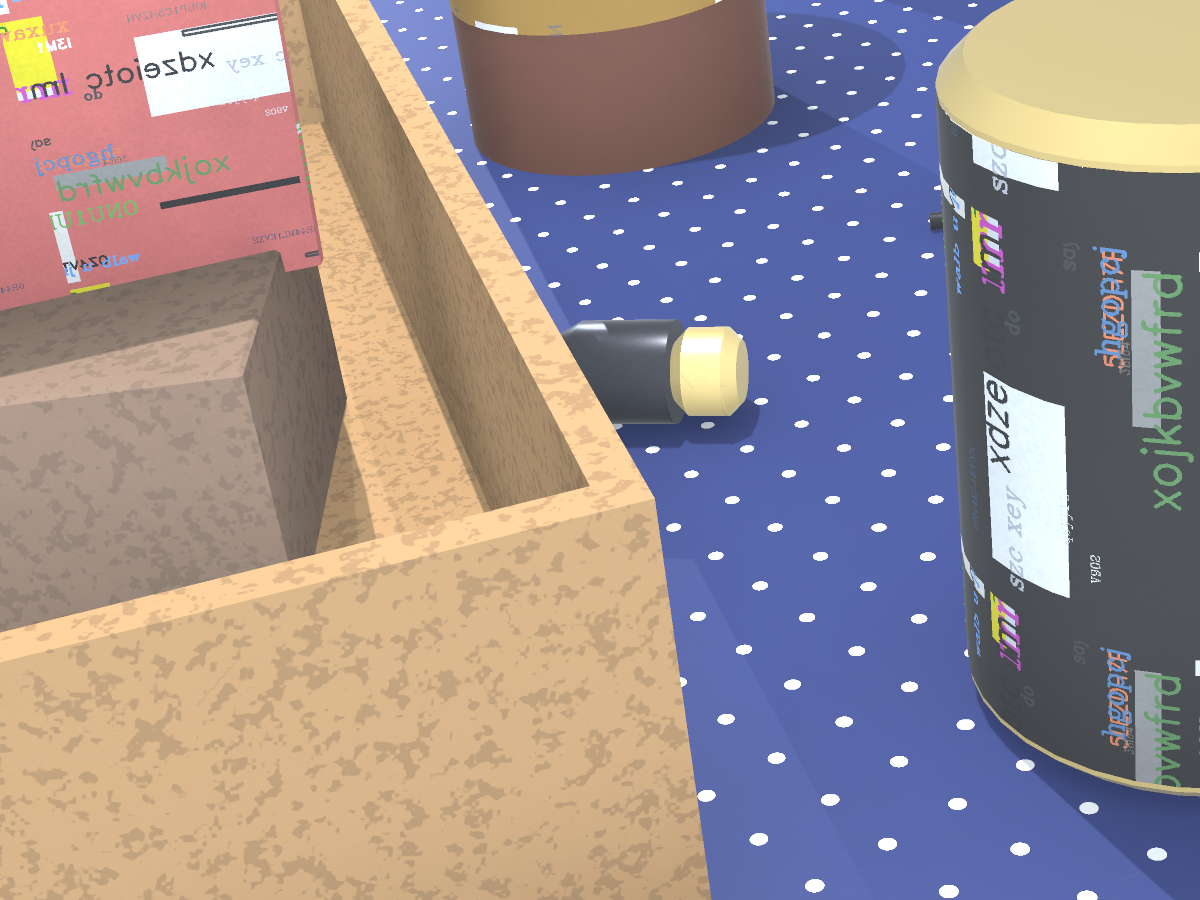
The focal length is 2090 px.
### Work out which of the plug located at x=660, y=368 and the surface at x=551, y=415 is closer to the camera.
surface at x=551, y=415

### How far from the camera would you say the surface at x=1102, y=449 is? (Unit: centimetres) Leave out the unit.
29.2

### I'd like the distance from the camera to the surface at x=923, y=118. (Unit: centimetres) Leave out the unit.
57.4

### The surface at x=370, y=845 is how far from the camera? (Unit: centimetres) Leave out the unit.
28.7

### What's the z-distance of the surface at x=948, y=435 from the camera? (Unit: centimetres) Leave out the unit.
42.5

### Tell me how far into the scene the surface at x=752, y=891 sits, measured from the camera. (Unit: centimetres) Leave out the unit.
31.6

